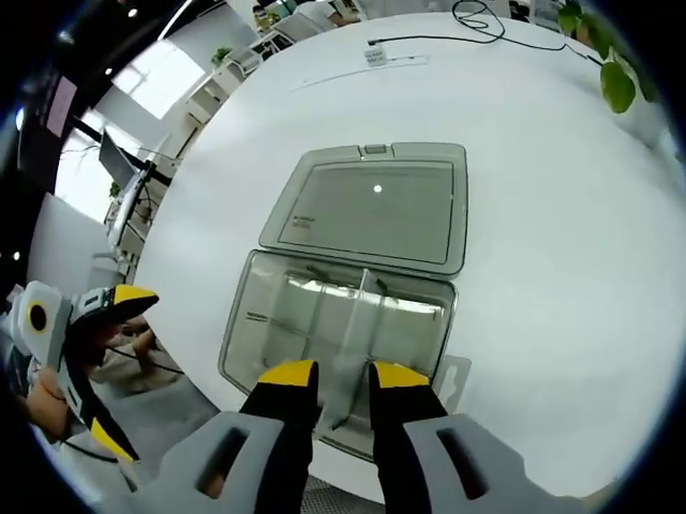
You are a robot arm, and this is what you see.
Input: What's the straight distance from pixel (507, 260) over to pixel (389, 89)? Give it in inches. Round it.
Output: 11 inches
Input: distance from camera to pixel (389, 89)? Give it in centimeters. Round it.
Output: 26 centimeters
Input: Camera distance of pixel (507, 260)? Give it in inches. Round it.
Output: 6 inches
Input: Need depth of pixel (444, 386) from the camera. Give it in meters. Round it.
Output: 0.10 meters
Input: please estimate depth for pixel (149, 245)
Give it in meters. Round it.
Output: 0.48 meters
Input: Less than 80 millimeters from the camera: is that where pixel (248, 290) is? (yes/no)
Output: no
